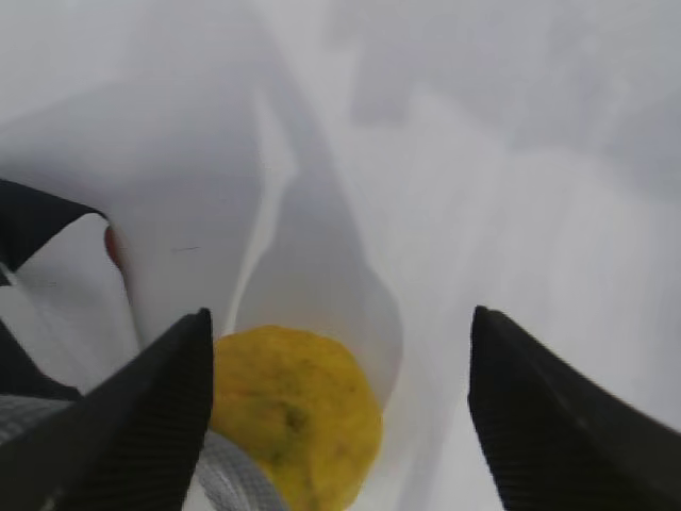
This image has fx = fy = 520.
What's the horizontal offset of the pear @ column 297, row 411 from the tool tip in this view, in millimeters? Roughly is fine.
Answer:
left by 13
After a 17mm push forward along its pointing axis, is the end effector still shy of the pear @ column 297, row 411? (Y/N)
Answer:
Y.
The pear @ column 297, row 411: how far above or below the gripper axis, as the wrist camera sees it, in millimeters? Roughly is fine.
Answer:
down by 52
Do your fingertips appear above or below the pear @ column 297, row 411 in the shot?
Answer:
Above.
